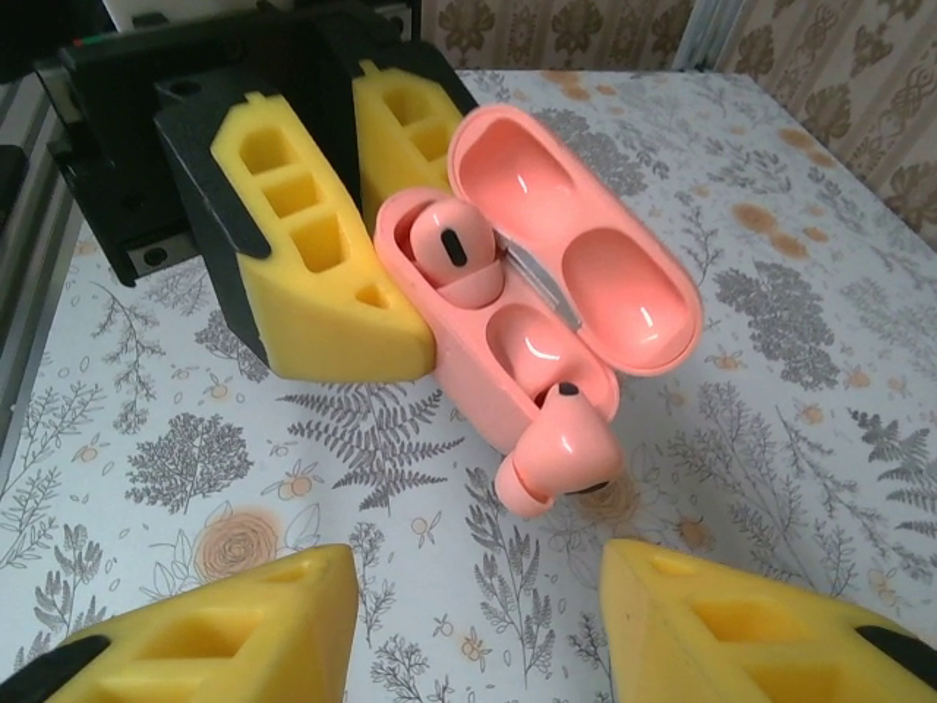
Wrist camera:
- What size is the lid along its longest edge, in inches?
- About 2.3 inches.
- Tell me the width of the lid in the real world. Give it in inches.
- About 0.7 inches.
- What depth would a depth sensor at the camera report for the coral-pink charging case, in inches?
- About 4.2 inches.
